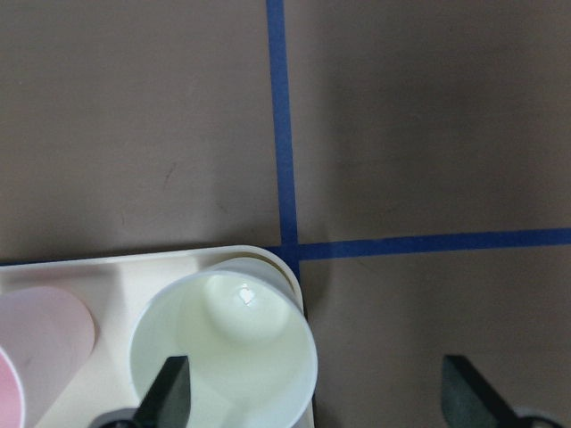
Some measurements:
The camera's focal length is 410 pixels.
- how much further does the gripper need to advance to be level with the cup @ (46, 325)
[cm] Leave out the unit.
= 4.4
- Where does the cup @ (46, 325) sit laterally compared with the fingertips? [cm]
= left 13.2
